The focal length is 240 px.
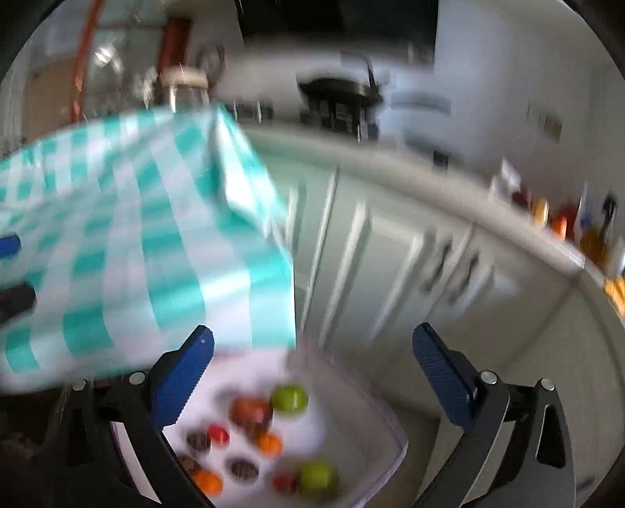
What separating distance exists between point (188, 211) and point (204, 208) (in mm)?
31

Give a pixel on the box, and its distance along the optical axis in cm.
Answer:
(391, 426), 26.5 cm

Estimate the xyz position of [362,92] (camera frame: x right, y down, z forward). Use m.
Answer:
(0.139, -0.484, 0.562)

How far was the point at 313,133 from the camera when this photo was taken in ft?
1.853

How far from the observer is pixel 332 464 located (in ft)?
0.936

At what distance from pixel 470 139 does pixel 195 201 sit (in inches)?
37.20

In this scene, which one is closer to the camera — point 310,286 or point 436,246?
point 436,246

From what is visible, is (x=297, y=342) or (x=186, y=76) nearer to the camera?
(x=297, y=342)

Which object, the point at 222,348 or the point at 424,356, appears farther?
the point at 222,348

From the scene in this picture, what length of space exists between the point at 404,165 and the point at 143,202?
0.538 m

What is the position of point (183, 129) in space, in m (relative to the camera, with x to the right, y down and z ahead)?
(-0.266, -0.266, 0.386)

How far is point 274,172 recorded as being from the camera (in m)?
0.540

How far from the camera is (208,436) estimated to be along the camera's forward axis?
10.18 inches

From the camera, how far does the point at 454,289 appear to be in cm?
46.1

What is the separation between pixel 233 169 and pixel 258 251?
0.515ft

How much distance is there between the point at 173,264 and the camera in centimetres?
27.6

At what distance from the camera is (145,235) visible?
0.312m

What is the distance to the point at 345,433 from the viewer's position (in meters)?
0.337
